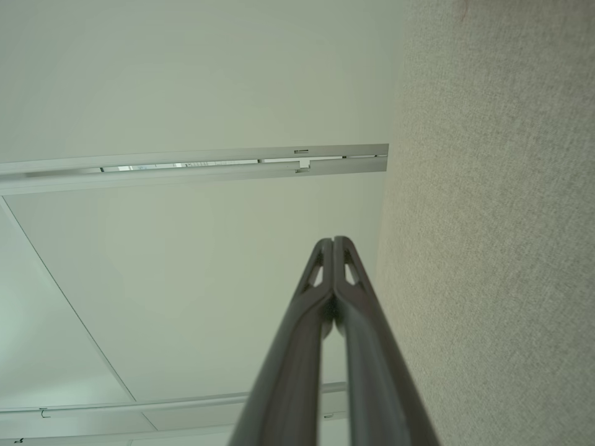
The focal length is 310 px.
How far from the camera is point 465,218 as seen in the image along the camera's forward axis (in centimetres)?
21.7

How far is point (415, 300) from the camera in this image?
0.318m

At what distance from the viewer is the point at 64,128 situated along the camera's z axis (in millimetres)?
690

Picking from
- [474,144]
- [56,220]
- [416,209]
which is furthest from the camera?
[56,220]

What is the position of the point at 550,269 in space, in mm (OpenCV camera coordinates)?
(129, 24, 144)

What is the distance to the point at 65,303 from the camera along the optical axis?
3.002 ft

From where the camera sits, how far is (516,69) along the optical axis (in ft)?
0.521

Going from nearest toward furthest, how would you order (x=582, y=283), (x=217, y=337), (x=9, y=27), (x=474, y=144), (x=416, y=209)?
(x=582, y=283)
(x=474, y=144)
(x=416, y=209)
(x=9, y=27)
(x=217, y=337)

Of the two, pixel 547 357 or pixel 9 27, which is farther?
pixel 9 27

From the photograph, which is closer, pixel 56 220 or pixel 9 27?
pixel 9 27

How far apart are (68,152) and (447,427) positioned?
86.1cm

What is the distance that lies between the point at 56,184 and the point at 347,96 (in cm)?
70.1

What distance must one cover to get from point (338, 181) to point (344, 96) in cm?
20.7

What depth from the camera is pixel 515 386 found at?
0.567ft

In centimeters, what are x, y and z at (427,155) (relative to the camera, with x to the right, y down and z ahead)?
(12.1, -6.3, 27.8)

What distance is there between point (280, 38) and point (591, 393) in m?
0.697

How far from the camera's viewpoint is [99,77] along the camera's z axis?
0.646 meters

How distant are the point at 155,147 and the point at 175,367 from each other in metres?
0.783

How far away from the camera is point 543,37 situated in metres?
0.138

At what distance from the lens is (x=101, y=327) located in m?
0.973

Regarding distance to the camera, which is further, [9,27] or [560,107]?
[9,27]

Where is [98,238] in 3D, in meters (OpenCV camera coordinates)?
(-0.508, 0.041, 0.819)

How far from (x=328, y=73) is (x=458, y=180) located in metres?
0.533
